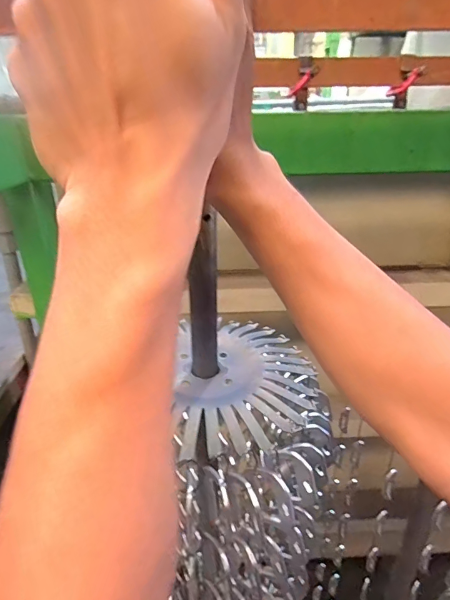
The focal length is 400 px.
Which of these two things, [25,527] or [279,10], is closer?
[25,527]

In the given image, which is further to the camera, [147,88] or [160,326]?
[160,326]

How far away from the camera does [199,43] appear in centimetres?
14.1

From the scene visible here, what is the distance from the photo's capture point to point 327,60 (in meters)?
0.885

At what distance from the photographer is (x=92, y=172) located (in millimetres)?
153

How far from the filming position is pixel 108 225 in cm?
15.4

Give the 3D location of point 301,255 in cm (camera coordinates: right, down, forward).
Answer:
(4.5, -2.6, 23.5)

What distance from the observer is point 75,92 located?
14.3 cm

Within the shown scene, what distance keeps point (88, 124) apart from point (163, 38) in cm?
4.0

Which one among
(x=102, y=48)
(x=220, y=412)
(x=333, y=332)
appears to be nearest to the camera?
(x=102, y=48)

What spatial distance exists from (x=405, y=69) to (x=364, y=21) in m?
0.822

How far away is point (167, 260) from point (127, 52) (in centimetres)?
7.3

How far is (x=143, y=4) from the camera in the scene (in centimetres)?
13.1

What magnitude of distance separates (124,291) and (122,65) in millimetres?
78

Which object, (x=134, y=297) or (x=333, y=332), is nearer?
(x=134, y=297)

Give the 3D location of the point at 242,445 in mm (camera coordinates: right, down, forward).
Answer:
(14, 112, 306)

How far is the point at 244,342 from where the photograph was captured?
0.419 meters

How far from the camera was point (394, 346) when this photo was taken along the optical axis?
0.222 m

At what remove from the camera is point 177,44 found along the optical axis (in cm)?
13.8

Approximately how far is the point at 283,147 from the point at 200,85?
396 mm

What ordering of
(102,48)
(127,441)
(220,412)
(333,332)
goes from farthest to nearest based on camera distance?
(220,412)
(333,332)
(127,441)
(102,48)

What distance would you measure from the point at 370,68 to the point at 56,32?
93.1 cm

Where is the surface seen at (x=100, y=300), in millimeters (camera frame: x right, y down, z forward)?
(-47, 0, 151)
